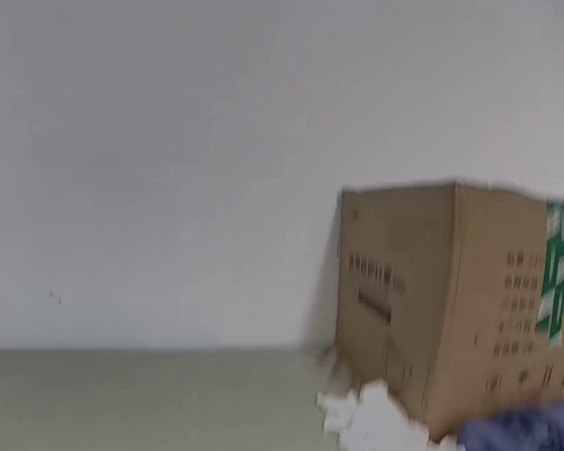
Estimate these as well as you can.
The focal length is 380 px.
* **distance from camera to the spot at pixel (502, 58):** 1.248 m
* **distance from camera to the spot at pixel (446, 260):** 0.593 m
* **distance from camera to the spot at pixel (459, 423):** 0.597 m
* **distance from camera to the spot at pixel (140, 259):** 1.085 m
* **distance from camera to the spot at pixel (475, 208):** 0.577 m
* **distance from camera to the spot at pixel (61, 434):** 0.564 m
